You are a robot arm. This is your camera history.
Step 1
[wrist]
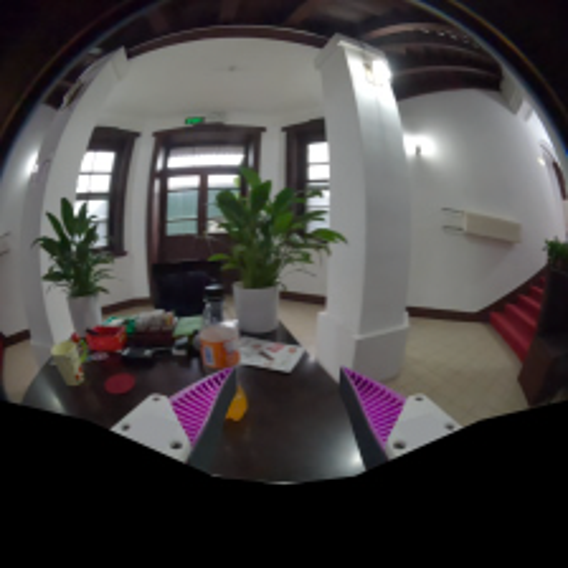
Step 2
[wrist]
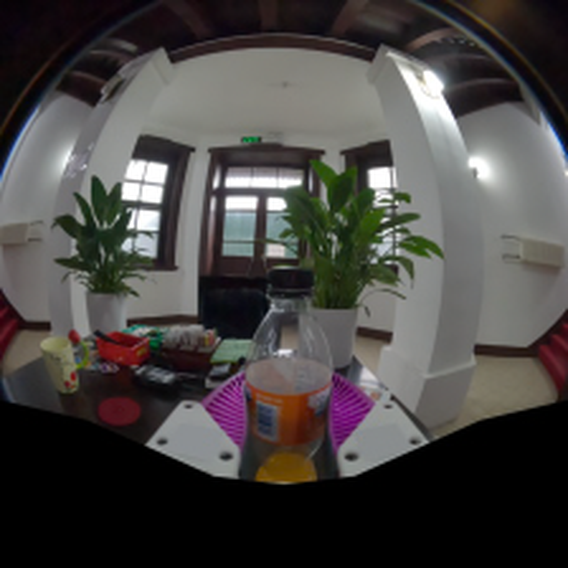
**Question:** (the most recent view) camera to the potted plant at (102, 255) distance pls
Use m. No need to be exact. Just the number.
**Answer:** 0.5

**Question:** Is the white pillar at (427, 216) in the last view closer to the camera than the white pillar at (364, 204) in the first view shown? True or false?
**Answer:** true

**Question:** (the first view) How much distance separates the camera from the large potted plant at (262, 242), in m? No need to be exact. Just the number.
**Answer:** 0.8

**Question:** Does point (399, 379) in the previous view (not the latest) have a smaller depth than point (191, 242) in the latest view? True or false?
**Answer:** true

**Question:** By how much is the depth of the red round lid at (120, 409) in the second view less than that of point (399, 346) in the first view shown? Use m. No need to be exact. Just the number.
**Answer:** 1.2

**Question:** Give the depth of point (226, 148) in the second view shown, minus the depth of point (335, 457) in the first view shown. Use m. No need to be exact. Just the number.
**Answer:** 2.9

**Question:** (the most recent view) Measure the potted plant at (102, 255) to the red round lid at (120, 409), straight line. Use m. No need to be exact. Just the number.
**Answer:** 0.5

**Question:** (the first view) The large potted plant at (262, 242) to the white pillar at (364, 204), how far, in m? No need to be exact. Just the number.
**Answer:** 0.8

